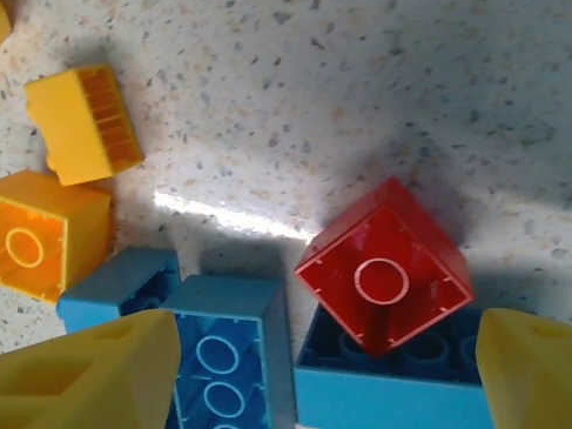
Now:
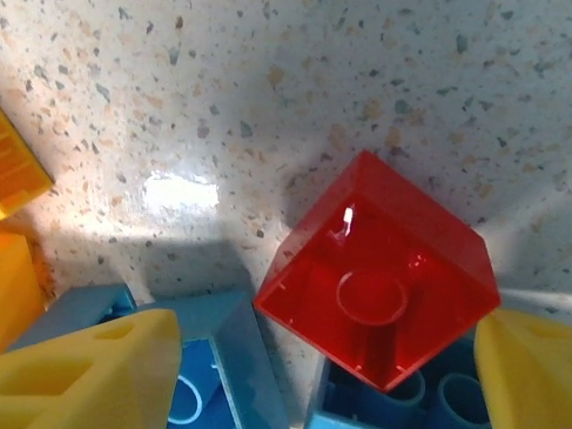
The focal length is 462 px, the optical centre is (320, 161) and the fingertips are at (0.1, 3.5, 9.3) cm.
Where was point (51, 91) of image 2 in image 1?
[165, 90]
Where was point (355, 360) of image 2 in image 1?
[359, 328]
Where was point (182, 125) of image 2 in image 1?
[259, 134]
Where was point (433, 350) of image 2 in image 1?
[418, 328]
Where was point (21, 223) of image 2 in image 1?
[107, 186]
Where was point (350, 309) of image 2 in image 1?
[363, 290]
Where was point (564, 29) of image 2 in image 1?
[545, 120]
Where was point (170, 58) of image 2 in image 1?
[264, 84]
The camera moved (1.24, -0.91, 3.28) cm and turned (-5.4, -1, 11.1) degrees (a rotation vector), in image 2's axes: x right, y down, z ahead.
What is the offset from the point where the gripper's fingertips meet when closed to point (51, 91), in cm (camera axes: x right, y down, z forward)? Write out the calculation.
Same point in image 1: (165, 90)
Lens distortion: small
Without the rotation = (165, 90) rotated by (5.4, 1, -11.1) degrees = (156, 76)
Parallax in x = 156 - 51 = 105 px
Pixels from centre = 156 - 320 = -164 px
Depth = (focal length * move right - pixels from centre * move ahead) / parallax = (462 * 1.24 - (-164) * 3.28) / 105 = (572.88 - (-537.92)) / 105 = 1110.8 / 105 = 10.6 cm
Right of the camera = (x - centre x) * depth / focal length = (51 - 320) * 10.6 / 462 = -6.2 cm
Down from the camera = (y - centre y) * depth / focal length = (91 - 161) * 10.6 / 462 = -1.6 cm
From the fingertips = (right, down, depth) - fingertips = (-6.2, -1.6, 10.6) - (0.1, 3.5, 9.3) = (-6.3, -5.1, 1.3) cm
Is that point where the fingertips would close? no
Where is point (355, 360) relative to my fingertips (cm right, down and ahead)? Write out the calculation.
Same point in image 1: (359, 328)
Lens distortion: small
Without the rotation = (359, 328) rotated by (5.4, 1, -11.1) degrees = (392, 270)
Parallax in y = 270 - 360 = -90 px
Pixels from centre = 270 - 161 = 109 px
Depth = (focal length * move down - pixels from centre * move ahead) / parallax = (462 * (-0.91) - 109 * 3.28) / (-90) = (-420.42 - 357.52) / (-90) = -777.94 / (-90) = 8.6 cm
Right of the camera = (x - centre x) * depth / focal length = (355 - 320) * 8.6 / 462 = 0.7 cm
Down from the camera = (y - centre y) * depth / focal length = (360 - 161) * 8.6 / 462 = 3.7 cm
From the fingertips = (right, down, depth) - fingertips = (0.7, 3.7, 8.6) - (0.1, 3.5, 9.3) = (0.6, 0.2, -0.7) cm
Is that point where the fingertips would close? yes
